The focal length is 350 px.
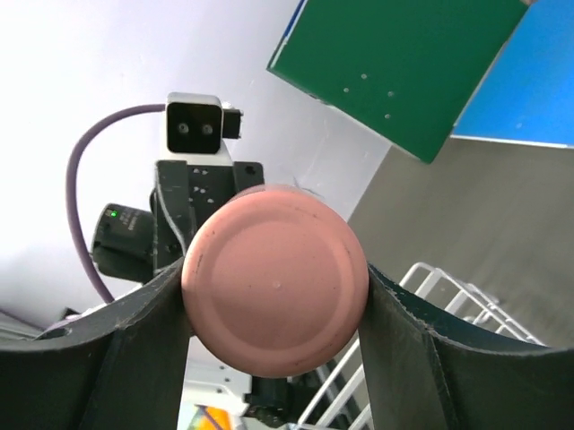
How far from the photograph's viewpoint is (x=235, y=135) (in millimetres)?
281

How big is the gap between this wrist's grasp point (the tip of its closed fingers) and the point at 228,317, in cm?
4.1

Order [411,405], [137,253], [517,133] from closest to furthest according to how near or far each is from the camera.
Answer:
1. [411,405]
2. [137,253]
3. [517,133]

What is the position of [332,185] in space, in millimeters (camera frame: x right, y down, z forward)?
(105, -75, 819)

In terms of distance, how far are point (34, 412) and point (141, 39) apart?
2.365ft

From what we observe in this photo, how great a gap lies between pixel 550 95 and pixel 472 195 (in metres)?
0.15

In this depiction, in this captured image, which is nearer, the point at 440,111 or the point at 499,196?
the point at 499,196

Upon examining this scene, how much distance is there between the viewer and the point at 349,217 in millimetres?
782

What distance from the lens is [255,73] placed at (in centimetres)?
69.7

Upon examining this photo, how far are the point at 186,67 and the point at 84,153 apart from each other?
0.26 metres

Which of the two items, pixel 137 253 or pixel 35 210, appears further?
pixel 35 210

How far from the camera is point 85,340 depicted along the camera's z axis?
0.07 metres

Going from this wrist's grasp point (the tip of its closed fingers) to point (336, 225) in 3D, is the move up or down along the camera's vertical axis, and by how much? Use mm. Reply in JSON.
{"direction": "up", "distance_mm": 18}

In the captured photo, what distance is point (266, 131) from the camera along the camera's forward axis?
74.2 cm

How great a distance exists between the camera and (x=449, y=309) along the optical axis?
1.529 feet

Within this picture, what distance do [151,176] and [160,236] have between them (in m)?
0.55

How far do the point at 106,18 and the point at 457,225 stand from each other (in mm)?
682

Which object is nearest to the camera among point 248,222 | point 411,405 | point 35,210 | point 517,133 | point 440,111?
point 411,405

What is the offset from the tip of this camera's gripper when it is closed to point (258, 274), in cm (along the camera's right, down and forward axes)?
(-0.5, -0.2, -3.7)

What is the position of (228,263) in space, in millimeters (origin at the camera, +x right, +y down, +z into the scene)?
(-19, 15, 112)

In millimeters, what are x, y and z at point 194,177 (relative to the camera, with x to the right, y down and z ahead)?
(-67, -29, 253)

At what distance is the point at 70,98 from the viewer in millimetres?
647

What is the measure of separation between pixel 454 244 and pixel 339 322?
0.45m

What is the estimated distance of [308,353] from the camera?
11.5 cm

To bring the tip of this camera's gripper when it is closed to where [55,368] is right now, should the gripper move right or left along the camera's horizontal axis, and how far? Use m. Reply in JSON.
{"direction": "left", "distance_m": 0.030}

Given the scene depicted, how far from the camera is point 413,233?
58.7 centimetres
